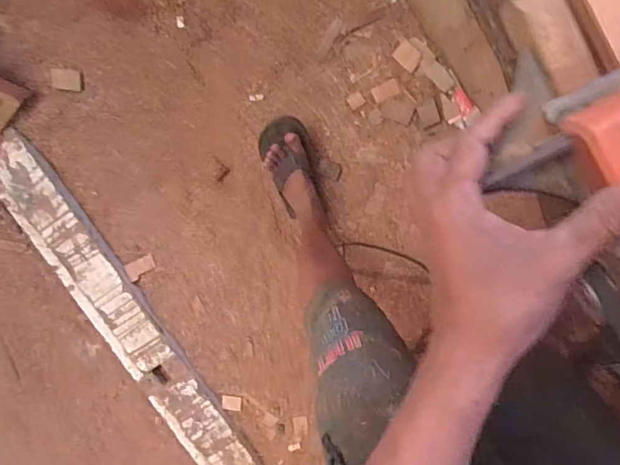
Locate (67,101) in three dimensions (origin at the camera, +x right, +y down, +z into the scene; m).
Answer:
(-0.602, -0.326, 1.205)

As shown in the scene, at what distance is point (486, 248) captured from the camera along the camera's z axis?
250 millimetres

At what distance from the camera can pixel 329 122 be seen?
46.10 inches

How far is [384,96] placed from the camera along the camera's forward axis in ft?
3.736

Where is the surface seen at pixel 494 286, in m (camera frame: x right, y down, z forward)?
(0.094, 0.028, 0.248)

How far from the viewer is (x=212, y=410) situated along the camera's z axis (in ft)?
4.115

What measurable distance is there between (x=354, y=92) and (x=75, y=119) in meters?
0.692

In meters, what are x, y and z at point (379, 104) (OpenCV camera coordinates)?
(0.164, -0.301, 1.145)

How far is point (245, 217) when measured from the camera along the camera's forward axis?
117.0 cm

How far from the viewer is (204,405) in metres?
1.248

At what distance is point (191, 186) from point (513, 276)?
1.023m

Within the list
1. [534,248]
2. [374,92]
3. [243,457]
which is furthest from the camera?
[243,457]

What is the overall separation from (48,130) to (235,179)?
49.6 centimetres

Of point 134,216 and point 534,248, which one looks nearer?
point 534,248

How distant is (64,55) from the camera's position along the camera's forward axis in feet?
3.920

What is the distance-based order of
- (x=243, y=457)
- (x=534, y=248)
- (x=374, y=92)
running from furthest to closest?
(x=243, y=457) → (x=374, y=92) → (x=534, y=248)

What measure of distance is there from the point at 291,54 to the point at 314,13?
0.109 m

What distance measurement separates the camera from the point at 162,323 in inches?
48.60

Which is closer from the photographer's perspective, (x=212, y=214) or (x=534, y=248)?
(x=534, y=248)

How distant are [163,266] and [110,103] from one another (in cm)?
42.2

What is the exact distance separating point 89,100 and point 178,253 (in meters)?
0.438

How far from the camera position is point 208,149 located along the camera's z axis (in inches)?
46.27

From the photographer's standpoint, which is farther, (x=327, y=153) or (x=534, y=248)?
(x=327, y=153)
